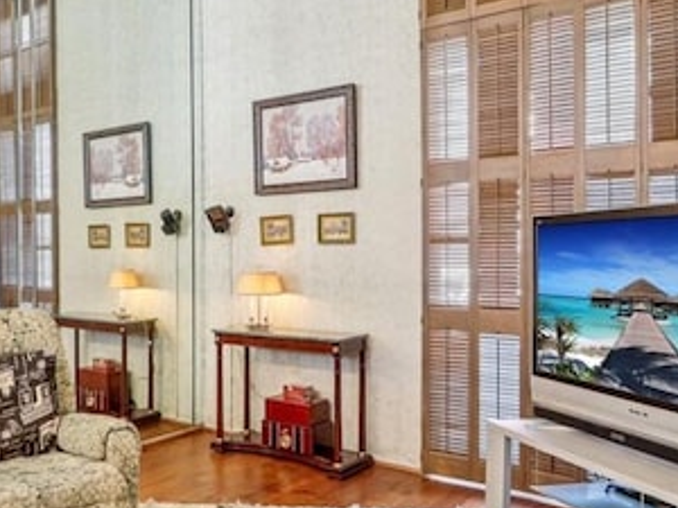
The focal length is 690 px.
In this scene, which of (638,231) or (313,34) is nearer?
(638,231)

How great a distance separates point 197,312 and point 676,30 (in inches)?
128

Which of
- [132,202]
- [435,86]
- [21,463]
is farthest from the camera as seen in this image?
[132,202]

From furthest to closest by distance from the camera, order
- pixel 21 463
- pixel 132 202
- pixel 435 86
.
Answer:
1. pixel 132 202
2. pixel 435 86
3. pixel 21 463

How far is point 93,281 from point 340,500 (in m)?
2.32

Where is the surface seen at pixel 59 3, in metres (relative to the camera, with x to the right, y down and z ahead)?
(-1.83, -1.66, 4.31)

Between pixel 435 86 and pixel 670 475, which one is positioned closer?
pixel 670 475

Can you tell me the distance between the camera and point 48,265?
4.28 metres

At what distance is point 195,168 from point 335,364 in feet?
6.04

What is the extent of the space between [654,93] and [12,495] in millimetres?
3261

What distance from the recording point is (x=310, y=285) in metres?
4.52

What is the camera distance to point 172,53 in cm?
494

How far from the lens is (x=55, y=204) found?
14.6 feet

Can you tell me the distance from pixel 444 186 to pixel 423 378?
109cm

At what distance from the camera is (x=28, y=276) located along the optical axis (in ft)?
13.0

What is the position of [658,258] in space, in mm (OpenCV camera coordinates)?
(1109, 18, 2786)

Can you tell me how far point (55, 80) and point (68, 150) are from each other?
52cm

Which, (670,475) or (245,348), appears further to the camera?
(245,348)

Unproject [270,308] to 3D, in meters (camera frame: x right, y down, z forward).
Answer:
(-0.48, 0.37, 4.67)

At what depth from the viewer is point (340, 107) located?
4.39m

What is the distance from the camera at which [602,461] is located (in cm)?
272

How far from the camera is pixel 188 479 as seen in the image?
3.85 metres

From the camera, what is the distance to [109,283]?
189 inches
